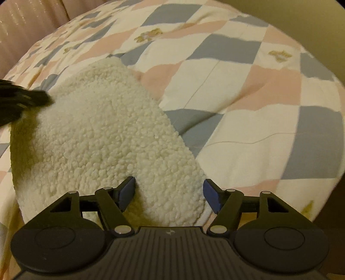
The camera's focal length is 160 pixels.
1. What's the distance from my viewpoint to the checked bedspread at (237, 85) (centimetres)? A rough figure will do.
I'd say 25 centimetres.
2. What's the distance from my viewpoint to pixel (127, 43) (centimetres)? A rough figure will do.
Estimated at 37 centimetres.
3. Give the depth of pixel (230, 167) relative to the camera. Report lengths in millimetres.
Its depth is about 182 millimetres.
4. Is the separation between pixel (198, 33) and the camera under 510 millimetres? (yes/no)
yes
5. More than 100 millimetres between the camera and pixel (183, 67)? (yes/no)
yes
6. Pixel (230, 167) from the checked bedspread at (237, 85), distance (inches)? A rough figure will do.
6 inches
